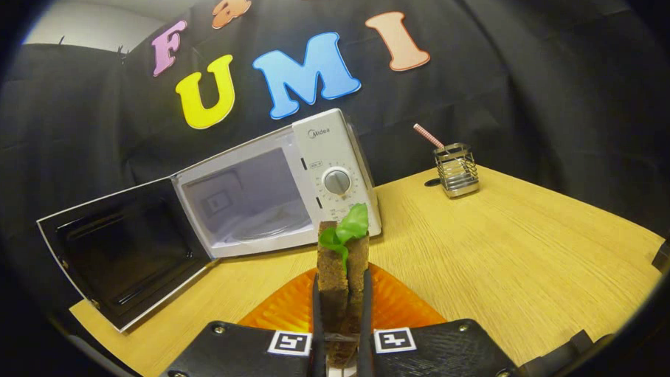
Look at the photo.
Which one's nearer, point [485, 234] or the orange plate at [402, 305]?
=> The orange plate at [402, 305] is closer to the camera.
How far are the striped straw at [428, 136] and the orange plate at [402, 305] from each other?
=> The distance is about 51.4 centimeters.
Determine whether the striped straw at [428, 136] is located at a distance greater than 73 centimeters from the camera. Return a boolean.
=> False
